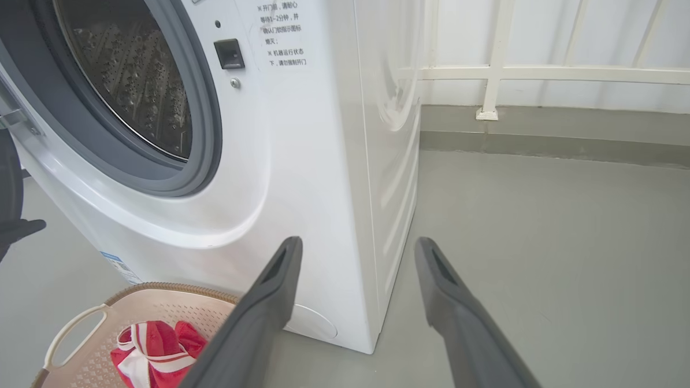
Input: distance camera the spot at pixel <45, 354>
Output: 52.0 centimeters
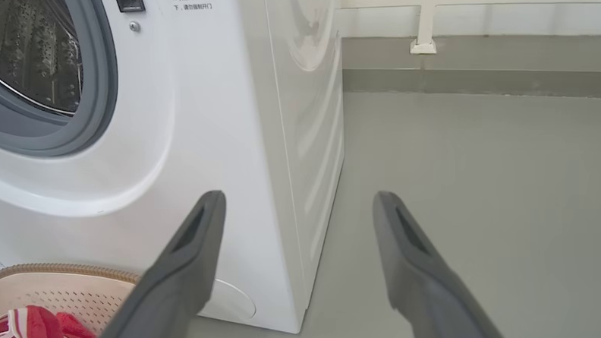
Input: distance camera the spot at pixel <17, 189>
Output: 45.4 centimeters
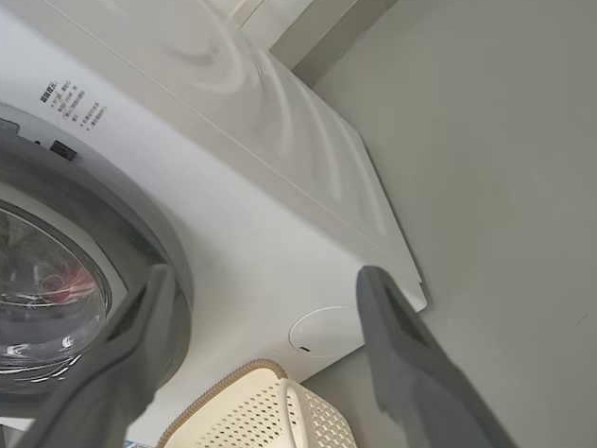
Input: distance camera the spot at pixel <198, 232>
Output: 43.9 centimeters
